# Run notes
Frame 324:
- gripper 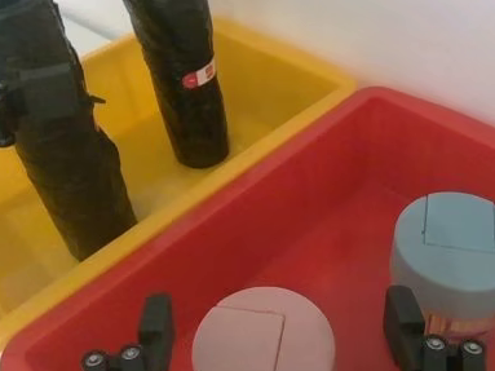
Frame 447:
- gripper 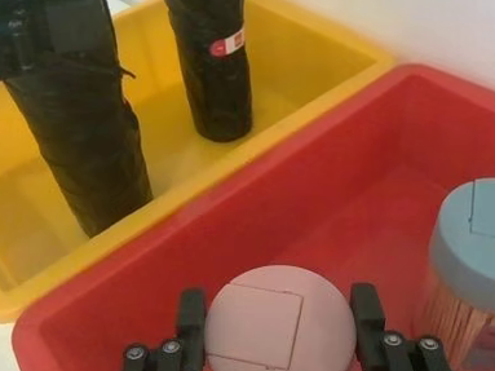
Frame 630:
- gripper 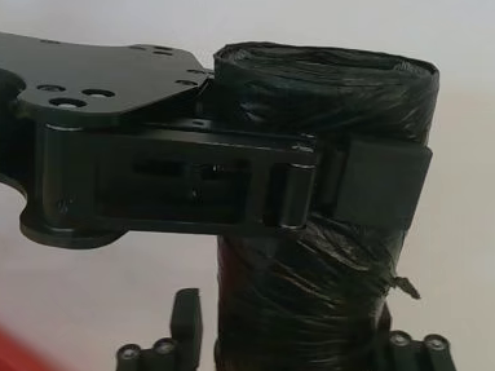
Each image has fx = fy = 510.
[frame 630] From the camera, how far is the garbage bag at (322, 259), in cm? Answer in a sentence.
The distance between the lens and the garbage bag at (322, 259) is 11.8 cm.
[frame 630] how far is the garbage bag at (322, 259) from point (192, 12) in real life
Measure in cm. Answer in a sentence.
The actual distance between point (192, 12) and the garbage bag at (322, 259) is close to 19.9 cm.
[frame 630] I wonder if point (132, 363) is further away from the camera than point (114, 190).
yes
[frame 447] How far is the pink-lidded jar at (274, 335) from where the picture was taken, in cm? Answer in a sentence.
The distance between the lens and the pink-lidded jar at (274, 335) is 15.8 cm.
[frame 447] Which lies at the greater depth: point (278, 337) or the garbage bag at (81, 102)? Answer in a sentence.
Given point (278, 337) and the garbage bag at (81, 102), the farther one from the lens is the garbage bag at (81, 102).
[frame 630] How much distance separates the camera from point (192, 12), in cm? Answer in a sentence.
From where the picture was taken, point (192, 12) is about 27.6 cm away.
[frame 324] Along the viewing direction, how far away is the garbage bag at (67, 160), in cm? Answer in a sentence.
Measured from the camera, the garbage bag at (67, 160) is 25.0 cm away.
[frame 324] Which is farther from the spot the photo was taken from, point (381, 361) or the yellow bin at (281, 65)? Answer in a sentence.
Of point (381, 361) and the yellow bin at (281, 65), the one with the larger depth is the yellow bin at (281, 65).
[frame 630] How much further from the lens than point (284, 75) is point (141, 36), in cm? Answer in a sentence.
The distance from the camera to point (141, 36) minus the distance to point (284, 75) comes out to 18.3 cm.
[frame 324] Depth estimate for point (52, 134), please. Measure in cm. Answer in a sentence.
Point (52, 134) is at a depth of 23.9 cm.
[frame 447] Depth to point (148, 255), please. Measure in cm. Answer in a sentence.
The z-distance from the camera to point (148, 255) is 20.5 cm.
